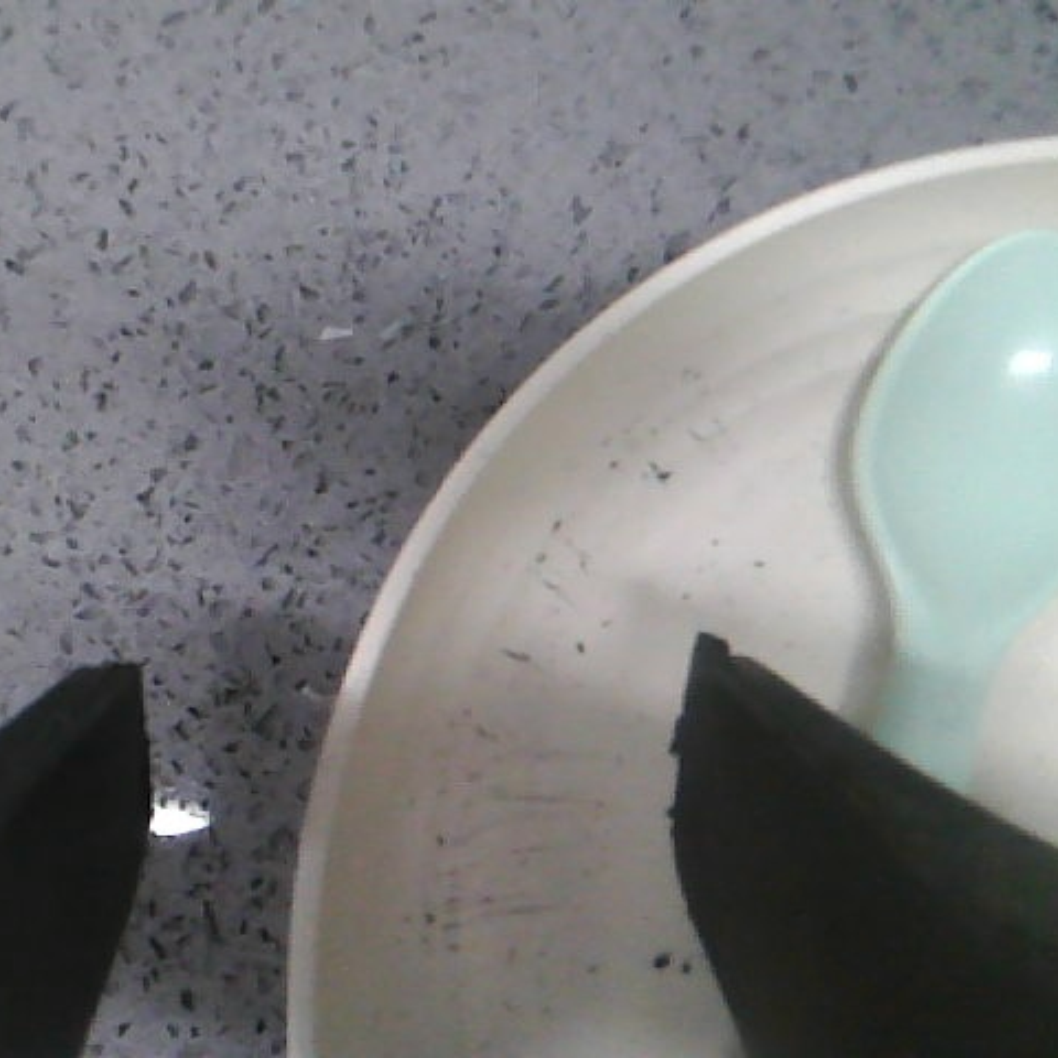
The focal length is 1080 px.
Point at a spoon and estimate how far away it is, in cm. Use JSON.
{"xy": [981, 428], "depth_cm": 14.6}
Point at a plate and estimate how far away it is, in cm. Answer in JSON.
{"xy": [653, 494], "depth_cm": 15.1}
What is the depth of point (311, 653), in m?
0.155
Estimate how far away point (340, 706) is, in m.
0.125
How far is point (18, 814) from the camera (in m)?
0.083
